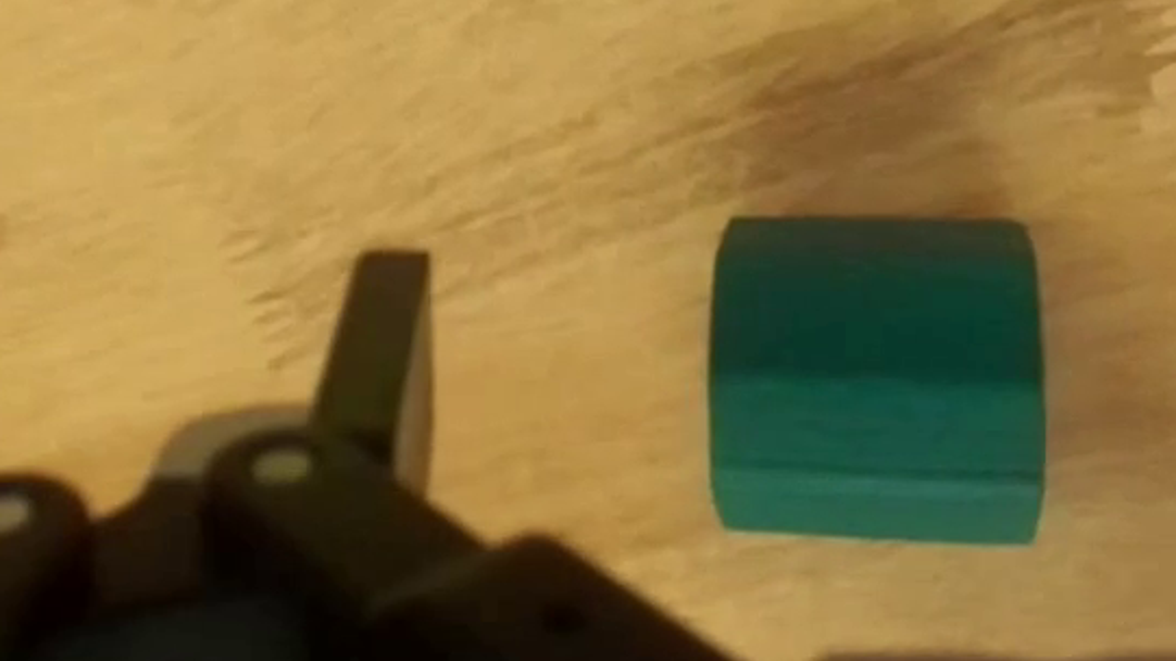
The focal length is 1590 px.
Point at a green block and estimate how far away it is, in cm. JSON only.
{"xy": [872, 364], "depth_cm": 18.2}
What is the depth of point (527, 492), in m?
0.236
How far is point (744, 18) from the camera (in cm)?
21.4
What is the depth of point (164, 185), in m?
0.237
